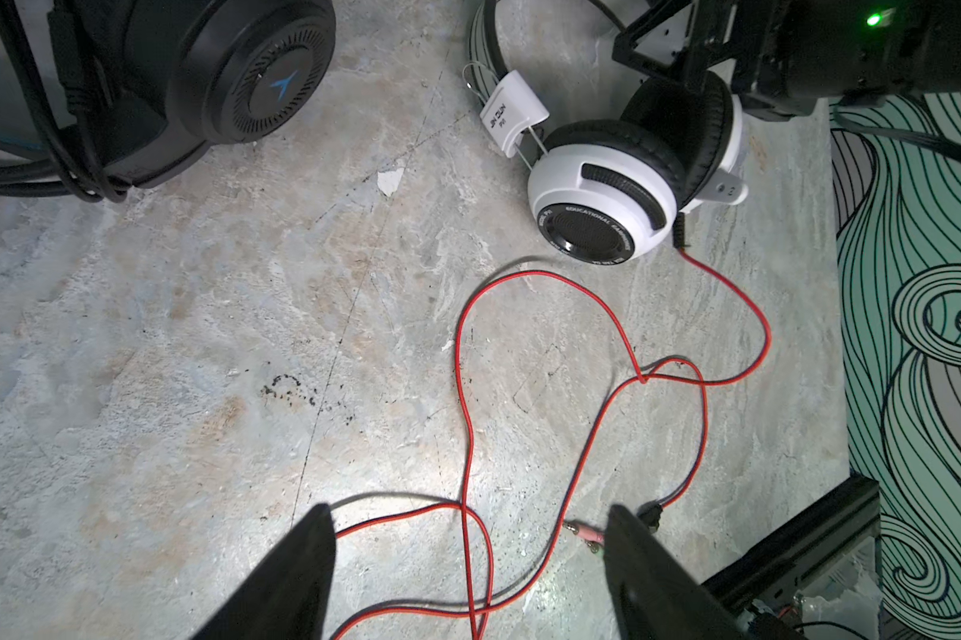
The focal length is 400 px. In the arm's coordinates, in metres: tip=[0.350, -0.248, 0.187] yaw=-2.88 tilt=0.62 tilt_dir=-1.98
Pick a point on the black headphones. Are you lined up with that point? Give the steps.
Black headphones: pixel (193, 15)
Spot straight below the gripper: (350, 380)
Gap right in the picture ≈ -0.068 m
Gap up in the picture ≈ 0.144 m
Picture right, in the arm's axes = (cos(yaw), sin(yaw)) = (cos(-2.88), sin(-2.88)) = (-0.966, -0.259)
Picture up, in the arm's axes = (-sin(yaw), cos(yaw)) = (0.259, -0.966)
Move = gap right × picture right + gap up × picture up = -0.068 × (-0.966, -0.259) + 0.144 × (0.259, -0.966) = (0.103, -0.121) m
Target = tip + move = (0.350, -0.248) + (0.103, -0.121) = (0.453, -0.369) m
Distance to move = √(0.103² + (-0.121)²) = 0.159 m
Lined up (within 0.02 m)? 0.159 ≥ 0.02, so no
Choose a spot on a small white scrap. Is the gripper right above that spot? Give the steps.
Small white scrap: pixel (387, 178)
Spot straight below the gripper: (350, 380)
Gap right in the picture ≈ 0.023 m
Gap up in the picture ≈ 0.123 m
Picture right, in the arm's axes = (cos(yaw), sin(yaw)) = (cos(-2.88), sin(-2.88)) = (-0.966, -0.259)
Picture up, in the arm's axes = (-sin(yaw), cos(yaw)) = (0.259, -0.966)
Move = gap right × picture right + gap up × picture up = 0.023 × (-0.966, -0.259) + 0.123 × (0.259, -0.966) = (0.010, -0.125) m
Target = tip + move = (0.350, -0.248) + (0.010, -0.125) = (0.360, -0.373) m
Distance to move = √(0.010² + (-0.125)²) = 0.125 m
Lined up (within 0.02 m)? 0.125 ≥ 0.02, so no
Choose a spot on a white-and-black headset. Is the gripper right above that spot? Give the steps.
White-and-black headset: pixel (620, 173)
Spot straight below the gripper: (350, 380)
Gap right in the picture ≈ 0.136 m
Gap up in the picture ≈ 0.116 m
Picture right, in the arm's axes = (cos(yaw), sin(yaw)) = (cos(-2.88), sin(-2.88)) = (-0.966, -0.259)
Picture up, in the arm's axes = (-sin(yaw), cos(yaw)) = (0.259, -0.966)
Move = gap right × picture right + gap up × picture up = 0.136 × (-0.966, -0.259) + 0.116 × (0.259, -0.966) = (-0.101, -0.147) m
Target = tip + move = (0.350, -0.248) + (-0.101, -0.147) = (0.249, -0.395) m
Distance to move = √((-0.101)² + (-0.147)²) = 0.178 m
Lined up (within 0.02 m)? 0.178 ≥ 0.02, so no
